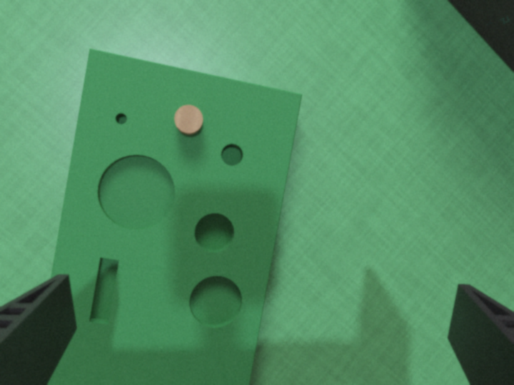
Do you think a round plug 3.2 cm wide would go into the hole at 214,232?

nope

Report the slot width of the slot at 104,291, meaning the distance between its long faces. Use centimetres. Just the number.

0.7

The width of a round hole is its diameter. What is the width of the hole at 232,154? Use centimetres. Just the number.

0.9

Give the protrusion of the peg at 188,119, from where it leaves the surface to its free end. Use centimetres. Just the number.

0.8

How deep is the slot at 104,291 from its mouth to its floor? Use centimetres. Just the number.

0.5

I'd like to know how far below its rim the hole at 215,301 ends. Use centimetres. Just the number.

0.4

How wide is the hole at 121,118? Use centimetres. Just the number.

0.4

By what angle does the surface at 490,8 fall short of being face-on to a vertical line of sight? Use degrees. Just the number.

90

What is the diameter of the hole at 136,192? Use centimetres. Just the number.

3.0

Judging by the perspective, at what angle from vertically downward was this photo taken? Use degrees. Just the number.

9

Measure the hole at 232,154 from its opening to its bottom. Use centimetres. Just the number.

0.8

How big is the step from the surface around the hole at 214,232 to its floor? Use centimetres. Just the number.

0.6

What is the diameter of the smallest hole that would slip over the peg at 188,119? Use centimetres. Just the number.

1.1

